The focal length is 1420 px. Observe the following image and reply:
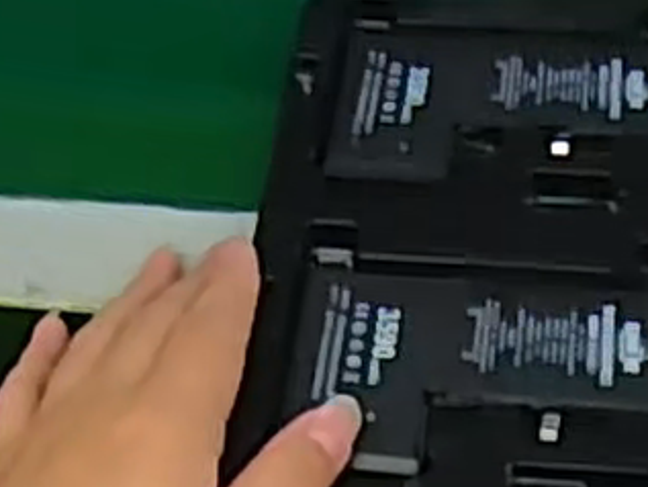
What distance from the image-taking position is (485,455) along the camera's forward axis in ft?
1.16

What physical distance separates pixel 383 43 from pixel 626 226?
106 millimetres

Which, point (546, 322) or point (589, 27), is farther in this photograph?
point (589, 27)

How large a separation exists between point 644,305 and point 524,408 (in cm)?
4.6

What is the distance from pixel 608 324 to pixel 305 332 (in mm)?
81

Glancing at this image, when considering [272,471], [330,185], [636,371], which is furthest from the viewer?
[330,185]

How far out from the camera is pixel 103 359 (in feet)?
1.21

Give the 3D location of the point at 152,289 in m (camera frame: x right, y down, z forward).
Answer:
(-0.048, 0.013, 0.397)

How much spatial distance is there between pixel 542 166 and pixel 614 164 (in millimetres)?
21

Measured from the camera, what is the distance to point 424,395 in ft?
1.21

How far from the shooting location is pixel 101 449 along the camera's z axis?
0.33 m

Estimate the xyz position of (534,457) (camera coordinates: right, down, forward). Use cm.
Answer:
(5.2, 5.3, 35.1)

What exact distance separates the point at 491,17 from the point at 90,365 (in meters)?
0.18

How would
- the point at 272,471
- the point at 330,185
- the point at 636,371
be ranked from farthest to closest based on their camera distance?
the point at 330,185 → the point at 636,371 → the point at 272,471

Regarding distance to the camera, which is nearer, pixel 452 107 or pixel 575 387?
pixel 575 387

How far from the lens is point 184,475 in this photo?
0.32m

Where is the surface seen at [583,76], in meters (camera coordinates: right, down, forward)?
(0.081, -0.052, 0.441)

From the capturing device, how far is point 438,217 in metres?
0.41

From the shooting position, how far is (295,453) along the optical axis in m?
0.34

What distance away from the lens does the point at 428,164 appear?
16.61 inches

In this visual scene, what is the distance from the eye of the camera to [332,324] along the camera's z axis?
0.38m

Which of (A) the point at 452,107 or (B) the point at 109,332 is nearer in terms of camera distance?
(B) the point at 109,332

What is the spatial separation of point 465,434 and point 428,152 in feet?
0.33
